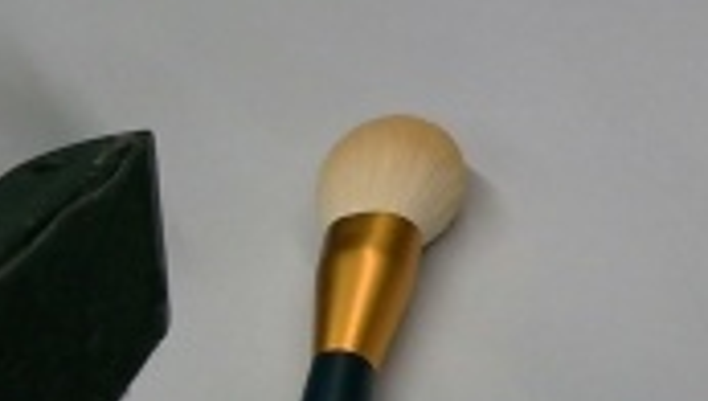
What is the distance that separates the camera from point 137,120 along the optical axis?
36.3cm

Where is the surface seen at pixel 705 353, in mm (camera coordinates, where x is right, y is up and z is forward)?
(94, -41, 232)

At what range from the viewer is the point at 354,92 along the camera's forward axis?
35.6cm

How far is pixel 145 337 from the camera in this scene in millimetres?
81

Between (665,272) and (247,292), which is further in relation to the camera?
(247,292)

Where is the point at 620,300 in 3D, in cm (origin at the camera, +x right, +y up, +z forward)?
(7.6, -2.9, 25.1)

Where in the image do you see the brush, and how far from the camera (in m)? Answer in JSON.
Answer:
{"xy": [366, 280], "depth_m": 0.247}

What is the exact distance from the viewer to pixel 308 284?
278 mm

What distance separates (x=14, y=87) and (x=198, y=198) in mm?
125

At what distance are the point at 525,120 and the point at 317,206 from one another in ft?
0.298

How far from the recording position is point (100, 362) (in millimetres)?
74

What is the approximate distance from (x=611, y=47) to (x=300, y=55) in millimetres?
132

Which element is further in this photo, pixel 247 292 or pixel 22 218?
pixel 247 292

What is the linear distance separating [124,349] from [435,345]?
0.594 ft

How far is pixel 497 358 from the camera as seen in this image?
0.244 meters

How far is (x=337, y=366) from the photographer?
0.230 meters

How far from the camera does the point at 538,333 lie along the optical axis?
0.812 feet

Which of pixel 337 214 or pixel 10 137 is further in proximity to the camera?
pixel 10 137
